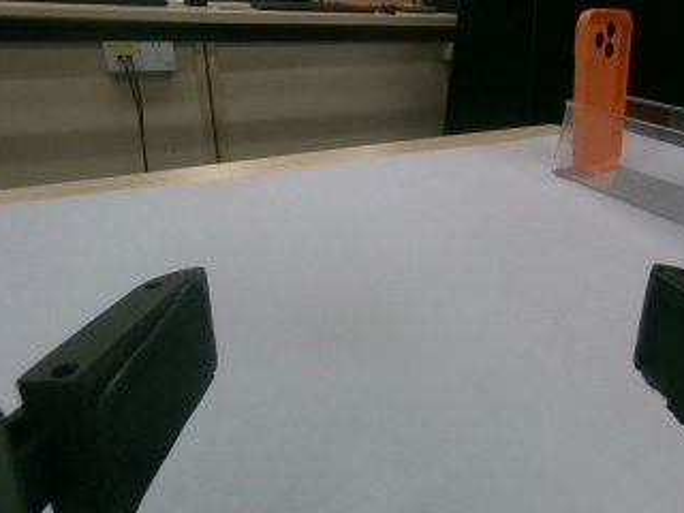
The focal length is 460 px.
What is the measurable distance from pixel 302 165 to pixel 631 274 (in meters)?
0.348

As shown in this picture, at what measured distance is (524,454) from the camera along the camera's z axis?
18.0 centimetres

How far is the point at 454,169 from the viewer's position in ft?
1.515

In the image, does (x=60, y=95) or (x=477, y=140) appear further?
(x=60, y=95)

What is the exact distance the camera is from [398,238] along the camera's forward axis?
0.334 m

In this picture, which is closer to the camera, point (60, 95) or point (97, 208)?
point (97, 208)

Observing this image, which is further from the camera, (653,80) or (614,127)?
(653,80)

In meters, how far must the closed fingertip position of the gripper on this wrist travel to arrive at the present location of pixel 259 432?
0.115

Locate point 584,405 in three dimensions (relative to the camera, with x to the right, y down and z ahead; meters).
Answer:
(0.111, 0.068, 0.202)

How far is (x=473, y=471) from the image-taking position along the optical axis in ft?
0.572

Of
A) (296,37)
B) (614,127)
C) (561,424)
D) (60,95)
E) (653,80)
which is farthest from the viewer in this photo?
(296,37)

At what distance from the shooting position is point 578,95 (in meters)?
0.438

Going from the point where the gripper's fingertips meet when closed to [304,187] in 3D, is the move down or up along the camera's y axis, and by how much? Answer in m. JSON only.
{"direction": "up", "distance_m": 0.068}

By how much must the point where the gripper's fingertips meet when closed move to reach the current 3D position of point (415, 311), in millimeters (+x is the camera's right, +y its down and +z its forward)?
(23, 24, 149)

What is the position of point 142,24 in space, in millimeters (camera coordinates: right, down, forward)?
(-512, -598, 1225)

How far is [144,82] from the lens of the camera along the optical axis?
4.299ft

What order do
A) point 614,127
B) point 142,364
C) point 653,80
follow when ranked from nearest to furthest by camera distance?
1. point 142,364
2. point 614,127
3. point 653,80

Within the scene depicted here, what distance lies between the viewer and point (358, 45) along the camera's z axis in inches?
61.40

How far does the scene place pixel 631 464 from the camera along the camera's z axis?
0.175m

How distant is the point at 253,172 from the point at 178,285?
43.2cm

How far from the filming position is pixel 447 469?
0.175m

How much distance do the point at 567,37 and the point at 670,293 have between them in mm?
1400

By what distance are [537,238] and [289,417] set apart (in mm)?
236

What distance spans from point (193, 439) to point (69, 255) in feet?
0.585

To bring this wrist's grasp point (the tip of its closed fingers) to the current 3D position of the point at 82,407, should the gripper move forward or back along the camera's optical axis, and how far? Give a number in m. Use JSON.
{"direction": "back", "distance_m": 0.052}

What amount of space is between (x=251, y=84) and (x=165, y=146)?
0.323m

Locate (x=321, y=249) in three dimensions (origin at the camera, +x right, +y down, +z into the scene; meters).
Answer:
(-0.013, -0.005, 0.319)
